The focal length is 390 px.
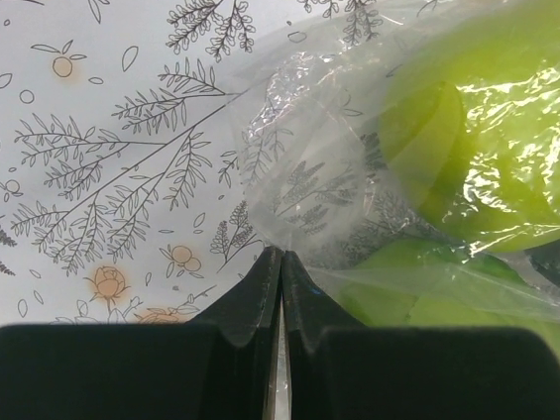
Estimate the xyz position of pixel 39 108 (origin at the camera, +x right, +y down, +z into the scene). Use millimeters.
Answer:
(-106, -45, 170)

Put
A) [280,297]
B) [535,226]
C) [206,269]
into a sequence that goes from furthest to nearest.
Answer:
1. [206,269]
2. [535,226]
3. [280,297]

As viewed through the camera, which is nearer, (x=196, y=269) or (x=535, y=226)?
(x=535, y=226)

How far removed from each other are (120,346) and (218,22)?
148 millimetres

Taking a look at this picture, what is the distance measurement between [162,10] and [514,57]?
127 mm

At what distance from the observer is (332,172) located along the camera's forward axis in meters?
0.18

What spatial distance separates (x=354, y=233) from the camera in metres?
0.19

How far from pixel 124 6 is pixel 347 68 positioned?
0.09 m

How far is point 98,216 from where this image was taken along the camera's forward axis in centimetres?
18.9

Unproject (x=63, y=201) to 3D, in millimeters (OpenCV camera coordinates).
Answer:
(-104, -4, 187)

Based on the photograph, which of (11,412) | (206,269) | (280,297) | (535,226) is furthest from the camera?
(206,269)

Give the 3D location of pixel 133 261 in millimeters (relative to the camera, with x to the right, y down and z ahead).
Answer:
(-75, 26, 198)

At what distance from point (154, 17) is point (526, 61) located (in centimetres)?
13.3

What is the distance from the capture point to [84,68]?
0.533ft

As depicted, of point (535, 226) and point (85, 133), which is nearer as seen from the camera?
point (535, 226)

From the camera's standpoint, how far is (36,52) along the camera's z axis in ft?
0.53

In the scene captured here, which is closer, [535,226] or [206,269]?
[535,226]

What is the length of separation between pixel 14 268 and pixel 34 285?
0.043ft

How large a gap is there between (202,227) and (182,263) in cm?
2.4

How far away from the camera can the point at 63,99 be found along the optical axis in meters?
0.17

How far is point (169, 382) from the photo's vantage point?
30mm

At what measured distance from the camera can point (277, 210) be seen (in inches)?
7.27

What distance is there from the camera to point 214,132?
0.17 metres
